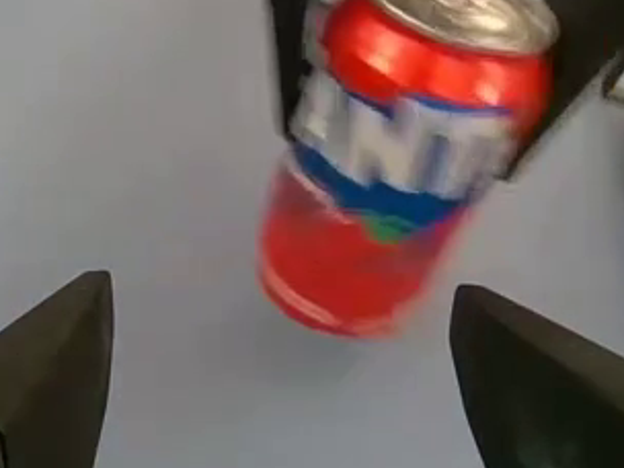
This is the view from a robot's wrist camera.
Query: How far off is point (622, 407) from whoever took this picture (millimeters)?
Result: Around 73 millimeters.
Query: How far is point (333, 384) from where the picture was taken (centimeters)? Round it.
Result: Around 28 centimeters.
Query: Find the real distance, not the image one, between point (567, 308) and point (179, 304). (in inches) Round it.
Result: Around 7 inches.
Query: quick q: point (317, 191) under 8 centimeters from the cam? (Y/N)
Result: N.
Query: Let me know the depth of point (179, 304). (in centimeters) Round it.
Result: Around 28 centimeters.
